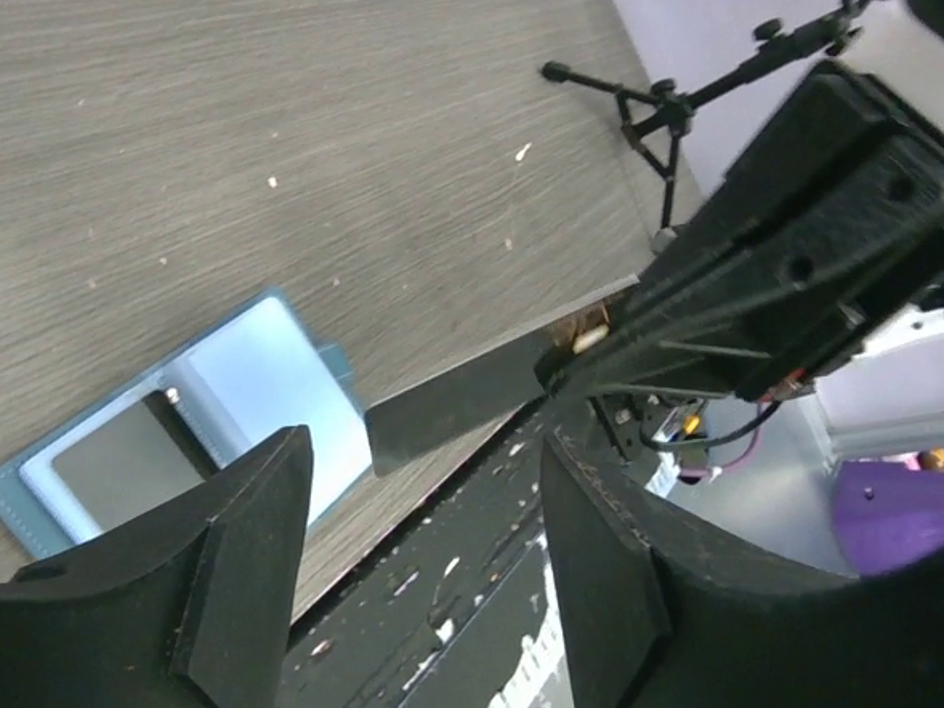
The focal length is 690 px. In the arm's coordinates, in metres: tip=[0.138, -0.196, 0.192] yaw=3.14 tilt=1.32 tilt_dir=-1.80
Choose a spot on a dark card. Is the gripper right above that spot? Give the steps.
Dark card: at (462, 404)
Where the gripper would land: (125, 521)
Gap right in the image ≈ 0.046 m
Gap up in the image ≈ 0.024 m
Image right, in the arm's axes = (cos(yaw), sin(yaw)) = (cos(3.14), sin(3.14)) = (-1.000, 0.002)
Image up, in the arm's axes = (-sin(yaw), cos(yaw)) = (-0.002, -1.000)
Move = gap right * image right + gap up * image up = 0.046 * (-1.000, 0.002) + 0.024 * (-0.002, -1.000) = (-0.046, -0.024) m
Target = tip + move = (0.138, -0.196) + (-0.046, -0.024) = (0.092, -0.220) m
Length of the move = sqrt((-0.046)^2 + (-0.024)^2) = 0.052 m
Lined up (within 0.02 m)? 0.052 >= 0.02, so no
